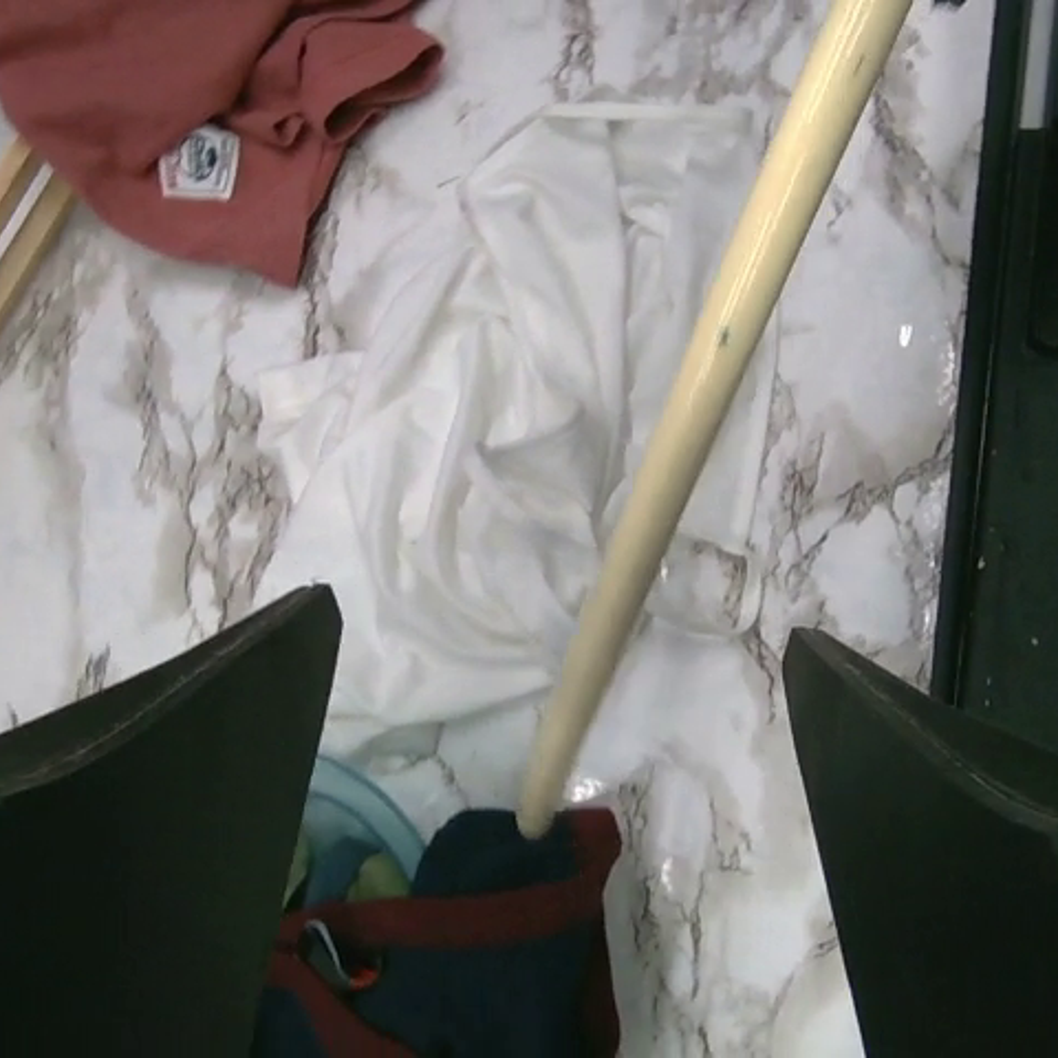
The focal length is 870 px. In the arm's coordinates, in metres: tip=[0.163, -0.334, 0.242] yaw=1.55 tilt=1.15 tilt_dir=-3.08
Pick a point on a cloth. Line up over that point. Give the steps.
Cloth: pixel (250, 93)
Going straight down, the gripper lands at: (580, 668)
Offset right in the picture: about -0.208 m
Offset up in the picture: about 0.324 m
Picture right, in the arm's axes = (cos(yaw), sin(yaw)) = (cos(1.55), sin(1.55)) = (0.021, 1.000)
Picture up, in the arm's axes = (-sin(yaw), cos(yaw)) = (-1.000, 0.021)
Move = offset right * picture right + offset up * picture up = -0.208 * (0.021, 1.000) + 0.324 * (-1.000, 0.021) = (-0.328, -0.201) m
Goal = tip + move = (0.163, -0.334) + (-0.328, -0.201) = (-0.165, -0.535) m
Distance to move = sqrt((-0.328)^2 + (-0.201)^2) = 0.385 m
Lined up before moving (within 0.02 m)? 0.385 >= 0.02, so no
